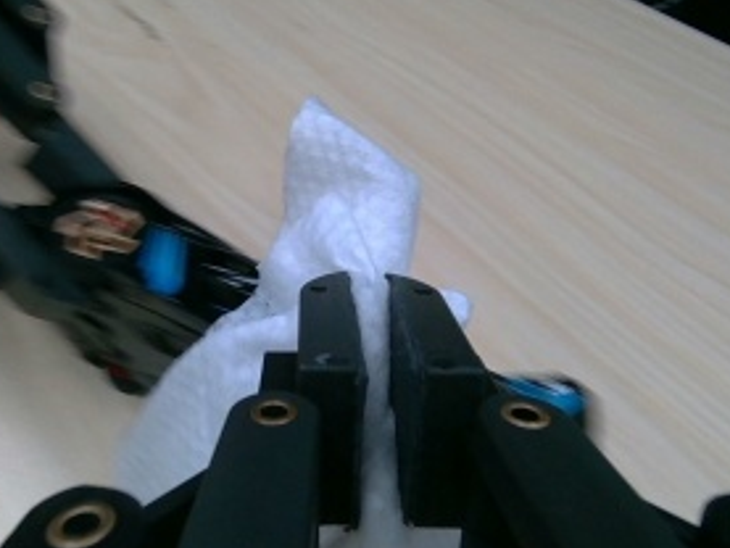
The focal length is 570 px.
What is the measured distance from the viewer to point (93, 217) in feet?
0.423

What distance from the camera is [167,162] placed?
240 mm

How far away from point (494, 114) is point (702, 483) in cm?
19.6

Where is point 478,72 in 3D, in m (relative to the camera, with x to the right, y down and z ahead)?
(0.064, -0.116, 0.337)

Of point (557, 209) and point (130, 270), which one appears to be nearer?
point (130, 270)

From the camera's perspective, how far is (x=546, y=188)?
10.87 inches

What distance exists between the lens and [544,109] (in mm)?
322

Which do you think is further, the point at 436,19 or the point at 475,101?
the point at 436,19

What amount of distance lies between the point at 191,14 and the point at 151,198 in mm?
238

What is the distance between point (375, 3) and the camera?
374 millimetres

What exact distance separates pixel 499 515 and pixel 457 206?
0.201m

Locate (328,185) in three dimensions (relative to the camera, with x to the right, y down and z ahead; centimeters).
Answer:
(-0.9, -2.0, 12.9)

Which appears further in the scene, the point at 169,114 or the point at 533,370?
the point at 169,114

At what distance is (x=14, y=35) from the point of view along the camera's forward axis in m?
0.145

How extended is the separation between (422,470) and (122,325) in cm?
9.5

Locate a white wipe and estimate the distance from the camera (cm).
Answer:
(343, 212), 12.1 cm

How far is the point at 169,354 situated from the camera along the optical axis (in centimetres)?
14.4

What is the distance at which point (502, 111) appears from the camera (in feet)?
1.028
